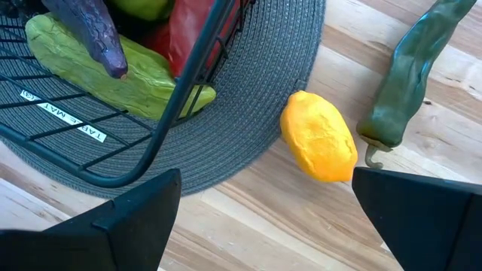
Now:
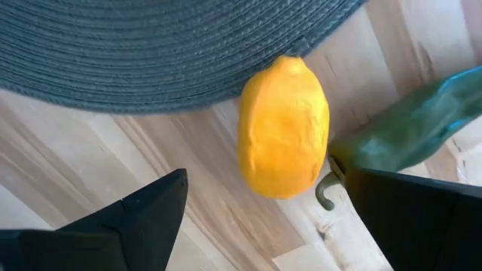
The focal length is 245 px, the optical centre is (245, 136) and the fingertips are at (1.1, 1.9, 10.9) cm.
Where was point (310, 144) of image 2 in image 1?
[334, 130]
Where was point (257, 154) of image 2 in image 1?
[308, 153]
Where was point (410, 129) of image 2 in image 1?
[394, 88]
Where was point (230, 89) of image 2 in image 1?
[274, 132]
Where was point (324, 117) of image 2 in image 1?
[333, 111]
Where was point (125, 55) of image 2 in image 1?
[207, 146]
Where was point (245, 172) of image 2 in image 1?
[307, 169]
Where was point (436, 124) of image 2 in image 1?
[408, 75]
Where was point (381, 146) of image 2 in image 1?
[383, 108]
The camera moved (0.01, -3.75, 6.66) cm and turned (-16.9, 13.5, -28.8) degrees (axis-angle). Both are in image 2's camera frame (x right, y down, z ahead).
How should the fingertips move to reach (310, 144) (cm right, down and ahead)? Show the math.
In image 1: (334, 130)
Lens distortion: small
Without the rotation = (334, 130) rotated by (16.9, -13.5, 28.8) degrees = (286, 90)
Disparity in y = 90 − 144 = -54 px
Pixels from centre = 90 − 136 = -46 px
Depth = (focal length × move down − pixels from centre × move ahead) ÷ disparity = (245 × (-3.75) − (-46) × 6.66) ÷ (-54) = (-918.75 − (-306.36)) ÷ (-54) = -612.39 ÷ (-54) = 11.3 cm
Right of the camera = (x − centre x) × depth ÷ focal length = (310 − 245) × 11.3 ÷ 245 = 3.0 cm
Down from the camera = (y − centre y) × depth ÷ focal length = (144 − 136) × 11.3 ÷ 245 = 0.4 cm
From the fingertips = (right, down, depth) − fingertips = (3.0, 0.4, 11.3) − (1.1, 1.9, 10.9) = (1.9, -1.5, 0.4) cm
Between the fingers? maybe
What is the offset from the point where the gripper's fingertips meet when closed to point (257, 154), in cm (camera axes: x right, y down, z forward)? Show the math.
In image 1: (308, 153)
Lens distortion: small
Without the rotation = (308, 153) rotated by (16.9, -13.5, 28.8) degrees = (253, 97)
Disparity in y = 97 − 154 = -57 px
Pixels from centre = 97 − 136 = -39 px
Depth = (focal length × move down − pixels from centre × move ahead) ÷ disparity = (245 × (-3.75) − (-39) × 6.66) ÷ (-57) = (-918.75 − (-259.74)) ÷ (-57) = -659.01 ÷ (-57) = 11.6 cm
Right of the camera = (x − centre x) × depth ÷ focal length = (257 − 245) × 11.6 ÷ 245 = 0.6 cm
Down from the camera = (y − centre y) × depth ÷ focal length = (154 − 136) × 11.6 ÷ 245 = 0.9 cm
From the fingertips = (right, down, depth) − fingertips = (0.6, 0.9, 11.6) − (1.1, 1.9, 10.9) = (-0.5, -1.0, 0.7) cm
Between the fingers? maybe
